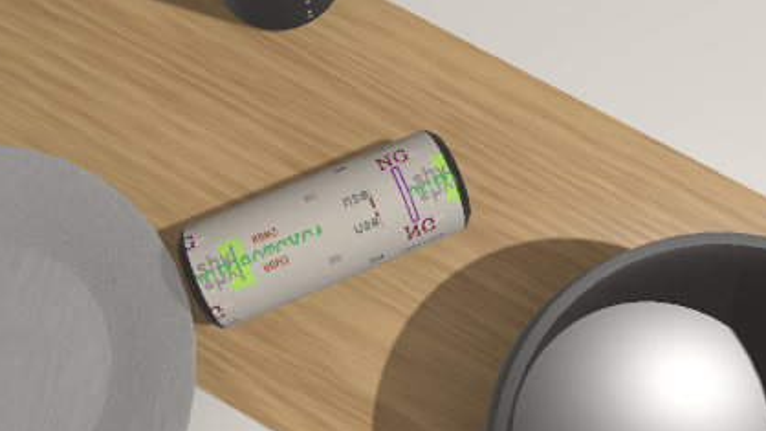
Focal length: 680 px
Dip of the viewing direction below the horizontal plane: 80°
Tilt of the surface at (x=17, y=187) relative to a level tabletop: 25°
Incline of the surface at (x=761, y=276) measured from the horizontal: 79°
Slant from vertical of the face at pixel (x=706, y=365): 90°
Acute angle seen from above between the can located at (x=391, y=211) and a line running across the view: 23°
